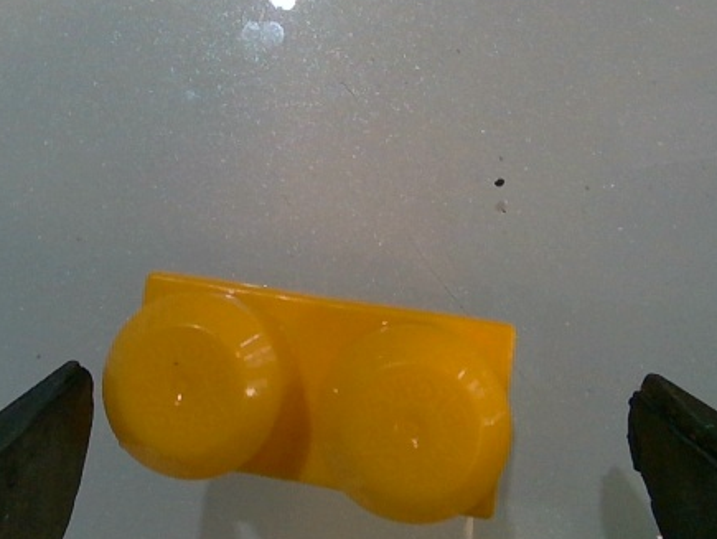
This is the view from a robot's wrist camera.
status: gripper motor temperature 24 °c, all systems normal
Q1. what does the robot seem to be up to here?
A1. probably lining up to grab the yellow block

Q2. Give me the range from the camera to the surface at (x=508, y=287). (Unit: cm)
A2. 14.7 centimeters.

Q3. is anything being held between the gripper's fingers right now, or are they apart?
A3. the fingers are apart and not touching anything.

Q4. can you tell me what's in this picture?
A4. a yellow toy-like block with two round knobs sits on a shiny grey surface, with a dark gripper finger on either side.

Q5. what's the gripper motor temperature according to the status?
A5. 24 °c

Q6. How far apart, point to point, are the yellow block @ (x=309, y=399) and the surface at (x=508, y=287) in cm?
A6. 6.3 centimeters.

